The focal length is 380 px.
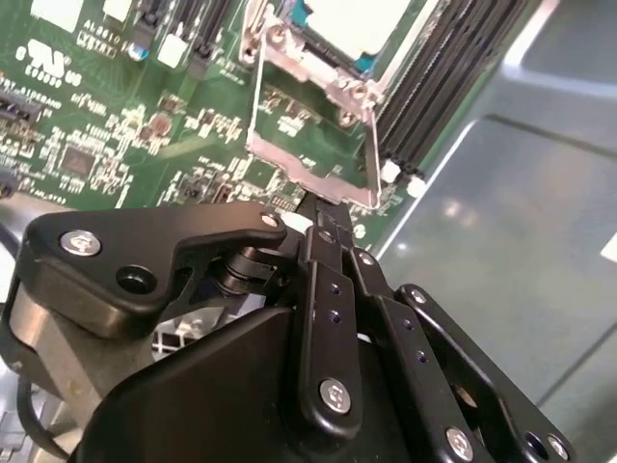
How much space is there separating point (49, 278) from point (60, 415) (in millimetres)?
83

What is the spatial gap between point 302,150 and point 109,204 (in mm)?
94

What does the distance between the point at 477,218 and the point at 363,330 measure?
11.3 cm

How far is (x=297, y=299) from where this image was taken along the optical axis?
9.3 centimetres

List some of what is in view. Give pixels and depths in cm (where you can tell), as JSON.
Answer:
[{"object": "cpu cover", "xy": [300, 170]}, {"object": "circuit board", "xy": [116, 125], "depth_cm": 15.8}]

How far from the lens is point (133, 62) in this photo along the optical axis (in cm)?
15.0

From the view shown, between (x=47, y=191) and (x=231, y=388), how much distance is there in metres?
0.145

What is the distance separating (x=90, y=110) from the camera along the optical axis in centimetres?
15.2

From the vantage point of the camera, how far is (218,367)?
6.6cm

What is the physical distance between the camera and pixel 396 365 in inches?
3.25

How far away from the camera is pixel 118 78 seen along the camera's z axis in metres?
0.150

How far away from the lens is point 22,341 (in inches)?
2.72

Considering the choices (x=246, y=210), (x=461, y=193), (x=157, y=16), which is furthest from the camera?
(x=461, y=193)

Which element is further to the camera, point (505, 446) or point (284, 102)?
point (284, 102)

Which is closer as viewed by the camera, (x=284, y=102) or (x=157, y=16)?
(x=157, y=16)

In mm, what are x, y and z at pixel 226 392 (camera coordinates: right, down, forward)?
(-13, 27, 63)

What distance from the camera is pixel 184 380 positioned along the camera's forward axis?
61mm

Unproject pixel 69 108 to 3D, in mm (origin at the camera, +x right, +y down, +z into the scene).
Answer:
(-94, -48, 150)
